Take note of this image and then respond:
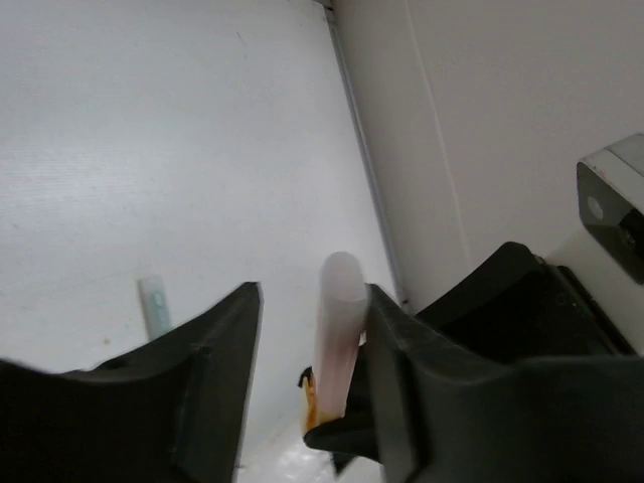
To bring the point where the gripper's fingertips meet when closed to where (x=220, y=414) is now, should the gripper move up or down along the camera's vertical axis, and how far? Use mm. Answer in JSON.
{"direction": "down", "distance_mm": 25}

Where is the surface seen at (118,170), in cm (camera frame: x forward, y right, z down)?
(43.3, -22.9, -8.5)

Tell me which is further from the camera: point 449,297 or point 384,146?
point 384,146

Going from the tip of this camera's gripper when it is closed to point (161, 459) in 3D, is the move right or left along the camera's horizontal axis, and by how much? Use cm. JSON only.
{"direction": "left", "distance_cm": 2.3}

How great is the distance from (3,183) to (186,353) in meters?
0.385

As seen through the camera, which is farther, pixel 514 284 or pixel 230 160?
pixel 230 160

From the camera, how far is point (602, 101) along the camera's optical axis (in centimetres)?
61.2

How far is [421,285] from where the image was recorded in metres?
0.885

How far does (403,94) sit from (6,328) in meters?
0.754

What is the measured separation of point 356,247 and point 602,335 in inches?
24.46

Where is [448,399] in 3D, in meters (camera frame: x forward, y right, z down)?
(0.048, 0.015, 0.019)

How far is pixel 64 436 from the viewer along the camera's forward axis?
46 millimetres

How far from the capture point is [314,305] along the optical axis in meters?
0.645

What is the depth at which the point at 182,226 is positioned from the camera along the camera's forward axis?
0.483m

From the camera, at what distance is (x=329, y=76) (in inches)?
30.86

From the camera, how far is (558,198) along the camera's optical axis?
67.9cm

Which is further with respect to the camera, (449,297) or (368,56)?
(368,56)

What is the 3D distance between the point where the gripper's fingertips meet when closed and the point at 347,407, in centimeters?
6.4

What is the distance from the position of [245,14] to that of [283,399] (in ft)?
1.967

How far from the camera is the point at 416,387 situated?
0.208 ft

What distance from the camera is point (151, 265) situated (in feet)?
1.461

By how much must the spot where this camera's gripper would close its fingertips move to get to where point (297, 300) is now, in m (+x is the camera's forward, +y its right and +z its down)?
(0.466, -0.037, 0.066)

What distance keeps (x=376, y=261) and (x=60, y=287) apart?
0.566m

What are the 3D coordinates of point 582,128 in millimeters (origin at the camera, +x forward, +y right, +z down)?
(636, 420, -194)

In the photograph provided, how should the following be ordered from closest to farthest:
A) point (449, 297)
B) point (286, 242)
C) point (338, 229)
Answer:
point (449, 297), point (286, 242), point (338, 229)

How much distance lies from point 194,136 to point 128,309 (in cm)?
23.8

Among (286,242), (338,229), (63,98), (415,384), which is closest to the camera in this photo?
(415,384)
